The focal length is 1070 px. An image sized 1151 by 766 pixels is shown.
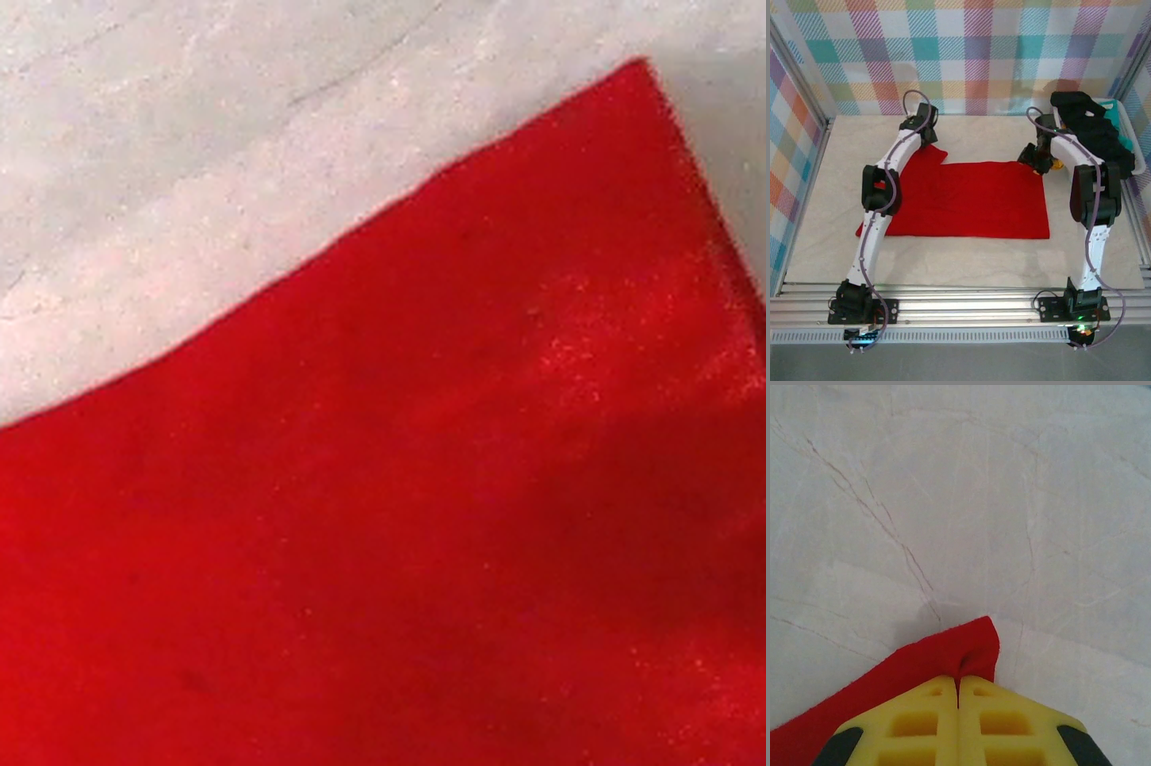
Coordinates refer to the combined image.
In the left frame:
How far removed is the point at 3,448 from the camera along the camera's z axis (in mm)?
129

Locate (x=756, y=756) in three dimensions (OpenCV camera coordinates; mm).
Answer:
(40, 41, 117)

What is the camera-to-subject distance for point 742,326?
11.1cm

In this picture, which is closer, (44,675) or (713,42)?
(713,42)

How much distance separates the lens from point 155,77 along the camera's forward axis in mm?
119

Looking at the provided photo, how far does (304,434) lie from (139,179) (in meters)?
0.035

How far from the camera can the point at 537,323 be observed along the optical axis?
0.375 ft

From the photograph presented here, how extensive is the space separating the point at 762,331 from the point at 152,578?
2.89 inches

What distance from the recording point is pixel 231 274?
0.121m

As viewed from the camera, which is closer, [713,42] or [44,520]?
[713,42]

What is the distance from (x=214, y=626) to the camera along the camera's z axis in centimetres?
12.8

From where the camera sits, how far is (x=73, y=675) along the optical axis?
13.3 cm

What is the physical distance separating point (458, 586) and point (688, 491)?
0.087 ft

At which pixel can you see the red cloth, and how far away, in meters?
[340, 504], 0.122 meters

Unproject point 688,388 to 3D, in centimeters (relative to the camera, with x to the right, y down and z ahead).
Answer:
(3.1, 0.1, 11.3)

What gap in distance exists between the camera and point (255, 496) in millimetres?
124
